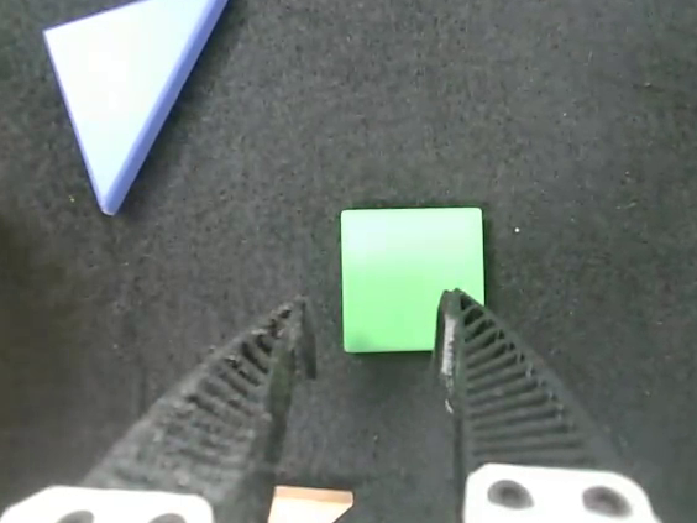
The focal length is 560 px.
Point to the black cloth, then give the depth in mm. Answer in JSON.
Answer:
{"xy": [613, 100], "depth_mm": 146}

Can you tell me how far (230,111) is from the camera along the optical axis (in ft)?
0.486

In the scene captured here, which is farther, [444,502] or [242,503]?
[444,502]

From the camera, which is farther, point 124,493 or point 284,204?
point 284,204

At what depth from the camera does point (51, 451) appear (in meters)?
0.148

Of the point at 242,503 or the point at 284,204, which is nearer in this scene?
the point at 242,503

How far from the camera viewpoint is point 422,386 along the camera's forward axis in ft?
0.482

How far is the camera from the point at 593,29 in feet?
0.481

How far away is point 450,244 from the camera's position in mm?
140

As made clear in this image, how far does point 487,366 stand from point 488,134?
0.070 meters

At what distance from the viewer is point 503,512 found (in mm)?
74

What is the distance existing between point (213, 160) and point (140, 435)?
7.9 cm

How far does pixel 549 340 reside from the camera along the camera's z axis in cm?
14.6

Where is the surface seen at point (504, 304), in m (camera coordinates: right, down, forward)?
(0.041, 0.011, 0.147)

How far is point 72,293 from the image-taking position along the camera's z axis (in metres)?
0.148

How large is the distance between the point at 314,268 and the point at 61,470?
3.27 inches

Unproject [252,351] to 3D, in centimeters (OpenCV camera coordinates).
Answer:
(-1.9, 1.7, 11.0)

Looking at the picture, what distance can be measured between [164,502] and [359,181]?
0.093 metres
